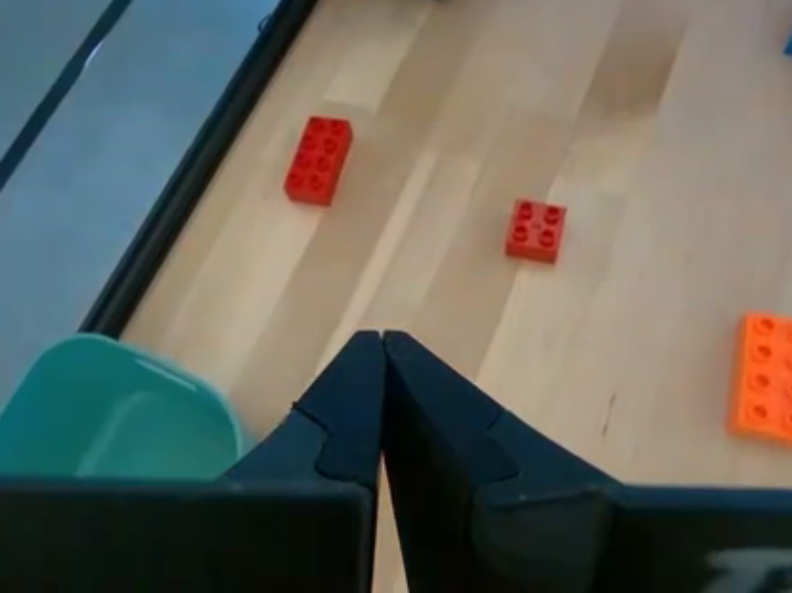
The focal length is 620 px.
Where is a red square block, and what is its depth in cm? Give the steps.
Position in the image: (536, 232)
Opposite edges: (529, 259), (540, 202)
Span in pixels = √((540 - 529)² + (259 - 202)²) = 58 px
Physical span ≈ 3.7 cm
Distance = focal length × physical span / span in pixels = 620 × 3.7 / 58 = 39.6 cm
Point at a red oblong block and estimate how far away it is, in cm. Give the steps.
Position in the image: (318, 161)
Opposite edges: (304, 203), (333, 118)
Span in pixels = √((333 - 304)² + (203 - 118)²) = 90 px
Physical span ≈ 6.9 cm
Distance = focal length × physical span / span in pixels = 620 × 6.9 / 90 = 47.5 cm
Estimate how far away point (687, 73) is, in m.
0.429
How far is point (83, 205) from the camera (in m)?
1.611
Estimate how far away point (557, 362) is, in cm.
36.7
